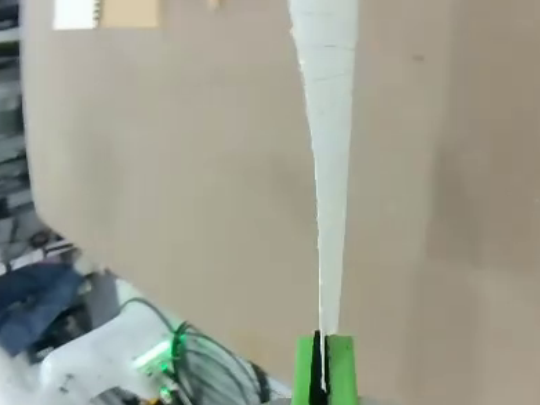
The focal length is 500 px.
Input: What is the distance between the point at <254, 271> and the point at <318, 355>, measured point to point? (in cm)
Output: 36.6
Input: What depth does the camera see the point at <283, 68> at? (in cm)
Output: 40.2
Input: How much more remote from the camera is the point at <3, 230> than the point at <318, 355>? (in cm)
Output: 258.6
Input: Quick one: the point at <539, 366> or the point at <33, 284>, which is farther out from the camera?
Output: point at <33, 284>
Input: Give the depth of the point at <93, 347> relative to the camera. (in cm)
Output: 86.5
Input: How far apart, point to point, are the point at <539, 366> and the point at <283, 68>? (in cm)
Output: 30.5
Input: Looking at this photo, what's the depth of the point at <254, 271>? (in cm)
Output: 49.3
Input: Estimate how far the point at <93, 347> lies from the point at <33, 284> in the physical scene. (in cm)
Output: 201.0
